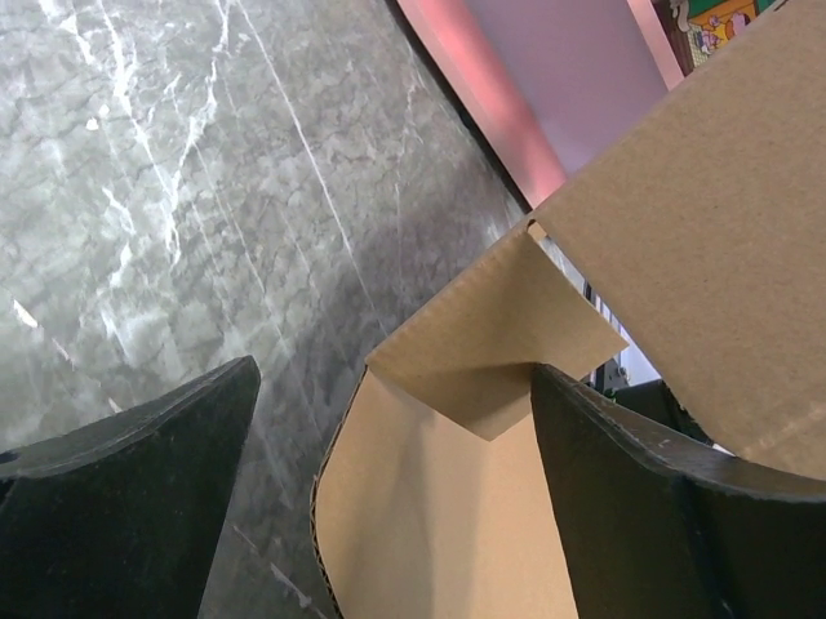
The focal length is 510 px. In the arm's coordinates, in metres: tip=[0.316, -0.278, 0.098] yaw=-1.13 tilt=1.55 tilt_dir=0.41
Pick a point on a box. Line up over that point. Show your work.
Box: at (692, 226)
Going straight down, the gripper lands at: (391, 372)
Gap right in the image ≈ 0.002 m
Gap up in the image ≈ 0.004 m
Image right, in the arm's axes = (cos(yaw), sin(yaw)) = (cos(-1.13), sin(-1.13)) = (0.427, -0.904)
Image up, in the arm's axes = (-sin(yaw), cos(yaw)) = (0.904, 0.427)
Move = gap right * image right + gap up * image up = 0.002 * (0.427, -0.904) + 0.004 * (0.904, 0.427) = (0.004, 0.000) m
Target = tip + move = (0.316, -0.278) + (0.004, 0.000) = (0.320, -0.278) m
Distance to move = sqrt(0.004^2 + 0.000^2) = 0.004 m
Lined up before moving (within 0.02 m)? 0.004 < 0.02, so yes
